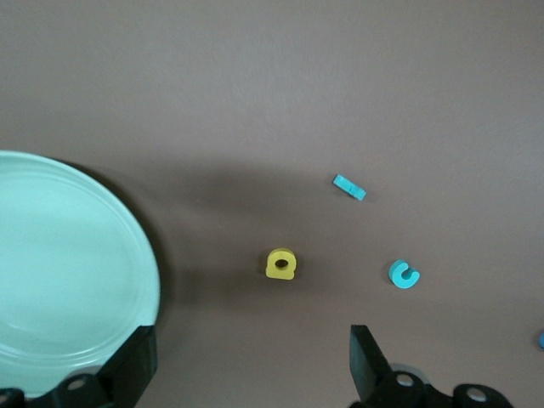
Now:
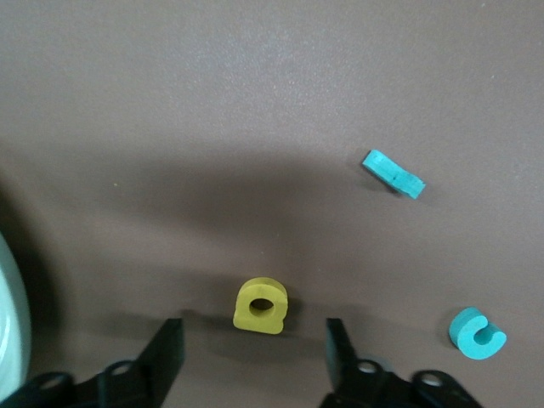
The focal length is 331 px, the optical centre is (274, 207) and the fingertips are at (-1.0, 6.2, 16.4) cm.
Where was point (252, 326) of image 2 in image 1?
[276, 275]
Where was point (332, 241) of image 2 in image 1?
[318, 225]
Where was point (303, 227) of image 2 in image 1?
[302, 218]
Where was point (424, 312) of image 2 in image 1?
[373, 264]
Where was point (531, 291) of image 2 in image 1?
[431, 247]
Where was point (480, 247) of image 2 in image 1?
[401, 225]
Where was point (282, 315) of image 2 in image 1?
[293, 269]
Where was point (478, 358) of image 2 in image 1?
[405, 287]
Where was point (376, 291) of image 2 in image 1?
[345, 253]
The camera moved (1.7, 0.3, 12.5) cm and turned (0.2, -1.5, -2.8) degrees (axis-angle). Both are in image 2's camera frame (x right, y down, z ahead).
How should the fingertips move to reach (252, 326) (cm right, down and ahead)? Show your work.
In image 1: (276, 275)
Lens distortion: small
Corrected for the turn = (276, 275) rotated by (-0.2, 1.5, 2.8) degrees = (281, 276)
Parallax in y = 276 - 326 = -50 px
Pixels from centre = 276 - 207 = 69 px
Depth = (focal length · move down - pixels from centre · move ahead) / parallax = (331 · 0.3 - 69 · 12.5) / (-50) = (99.3 - 862.5) / (-50) = -763.2 / (-50) = 15.3 cm
Right of the camera = (x - centre x) · depth / focal length = (252 - 274) · 15.3 / 331 = -1.0 cm
Down from the camera = (y - centre y) · depth / focal length = (326 - 207) · 15.3 / 331 = 5.5 cm
Offset = (right, down, depth) - fingertips = (-1.0, 5.5, 15.3) - (-1.0, 6.2, 16.4) = (0.0, -0.7, -1.1) cm
Would the fingertips close on that exact spot? yes
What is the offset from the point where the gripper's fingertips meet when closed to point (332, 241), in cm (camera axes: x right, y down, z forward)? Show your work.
In image 1: (318, 225)
Lens distortion: small
Corrected for the turn = (318, 225) rotated by (-0.2, 1.5, 2.8) degrees = (326, 229)
Parallax in y = 229 - 241 = -12 px
Pixels from centre = 229 - 207 = 22 px
Depth = (focal length · move down - pixels from centre · move ahead) / parallax = (331 · 0.3 - 22 · 12.5) / (-12) = (99.3 - 275) / (-12) = -175.7 / (-12) = 14.6 cm
Right of the camera = (x - centre x) · depth / focal length = (332 - 274) · 14.6 / 331 = 2.6 cm
Down from the camera = (y - centre y) · depth / focal length = (241 - 207) · 14.6 / 331 = 1.5 cm
Offset = (right, down, depth) - fingertips = (2.6, 1.5, 14.6) - (-1.0, 6.2, 16.4) = (3.6, -4.7, -1.8) cm
Would the fingertips close on that exact spot? no
